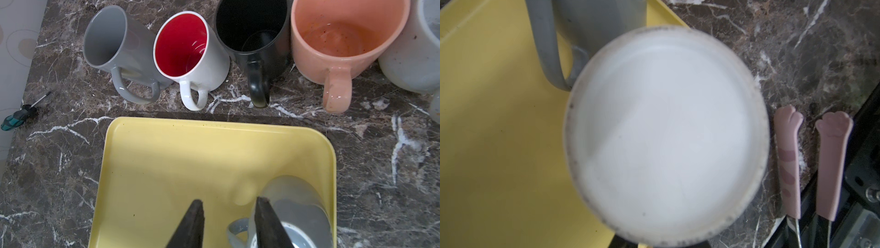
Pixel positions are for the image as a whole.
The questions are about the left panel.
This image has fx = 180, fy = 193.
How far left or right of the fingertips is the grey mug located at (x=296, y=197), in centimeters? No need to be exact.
right 6 centimeters
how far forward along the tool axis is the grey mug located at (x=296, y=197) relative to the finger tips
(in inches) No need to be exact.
2 inches
